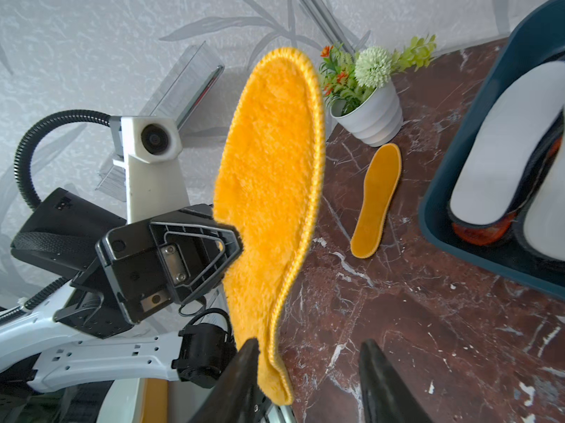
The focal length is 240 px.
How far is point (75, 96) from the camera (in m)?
0.502
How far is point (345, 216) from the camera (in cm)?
50.0
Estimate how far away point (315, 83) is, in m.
0.107
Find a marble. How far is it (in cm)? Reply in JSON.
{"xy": [495, 353], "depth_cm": 24.8}
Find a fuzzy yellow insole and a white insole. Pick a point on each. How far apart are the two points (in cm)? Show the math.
Fuzzy yellow insole: pixel (384, 171), depth ≈ 47.4 cm
White insole: pixel (525, 110), depth ≈ 29.3 cm
Offset across the image ≈ 12.2 cm
Depth offset = 47.4 - 29.3 = 18.1 cm
Total distance = √(offset across the image² + depth offset²) = √(12.2² + 18.1²) = 21.8 cm
